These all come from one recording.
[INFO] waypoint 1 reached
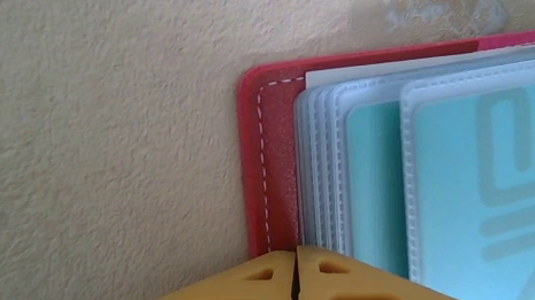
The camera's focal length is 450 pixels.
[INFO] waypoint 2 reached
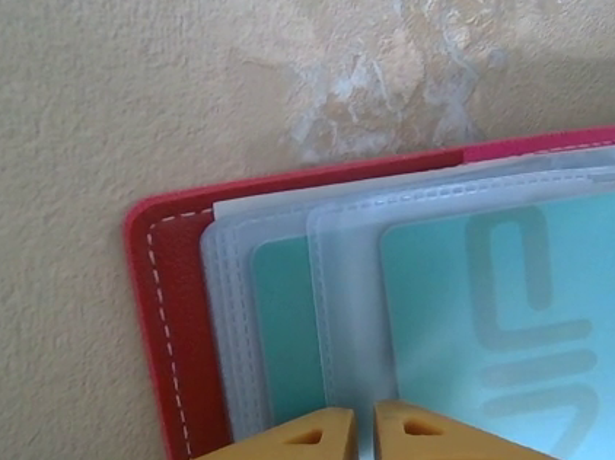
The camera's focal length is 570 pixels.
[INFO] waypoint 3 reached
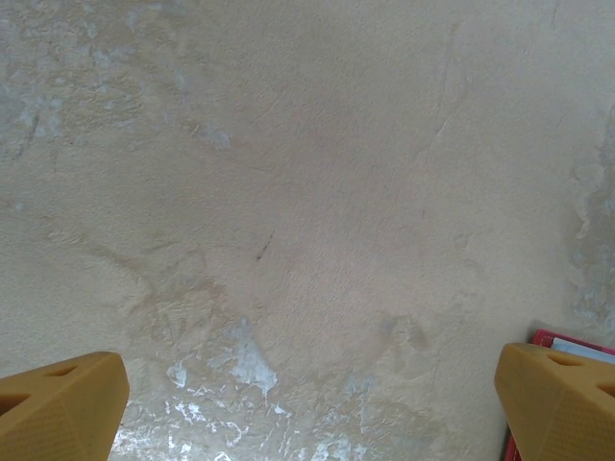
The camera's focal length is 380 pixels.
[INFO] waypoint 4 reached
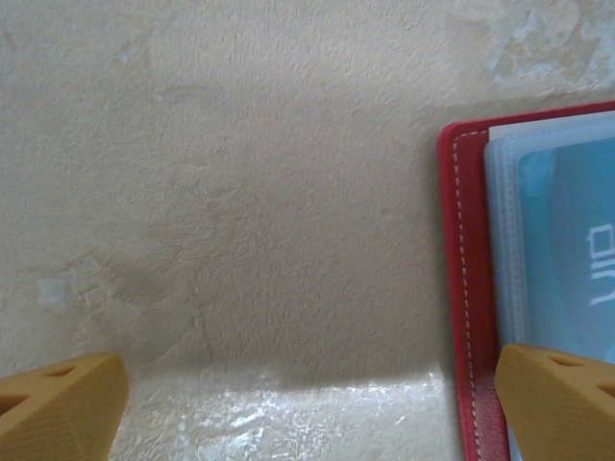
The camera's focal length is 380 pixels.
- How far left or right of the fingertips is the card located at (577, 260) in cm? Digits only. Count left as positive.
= -6.9
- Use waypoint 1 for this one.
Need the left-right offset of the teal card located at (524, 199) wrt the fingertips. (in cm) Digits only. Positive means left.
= -5.1
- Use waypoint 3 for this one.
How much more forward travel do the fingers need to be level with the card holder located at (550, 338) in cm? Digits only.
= 9.5
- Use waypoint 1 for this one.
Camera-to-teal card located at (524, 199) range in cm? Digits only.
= 9.7
